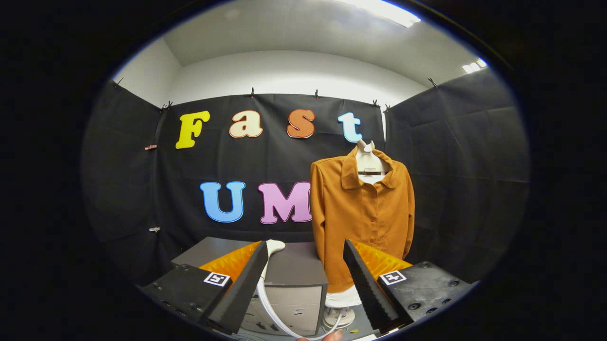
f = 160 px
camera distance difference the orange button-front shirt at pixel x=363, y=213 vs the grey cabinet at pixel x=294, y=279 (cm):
15.4
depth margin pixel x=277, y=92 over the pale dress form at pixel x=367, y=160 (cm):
47.9
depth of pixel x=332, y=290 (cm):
43.6
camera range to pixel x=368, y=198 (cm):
51.0
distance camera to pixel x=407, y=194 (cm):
54.7
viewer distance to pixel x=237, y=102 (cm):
93.7
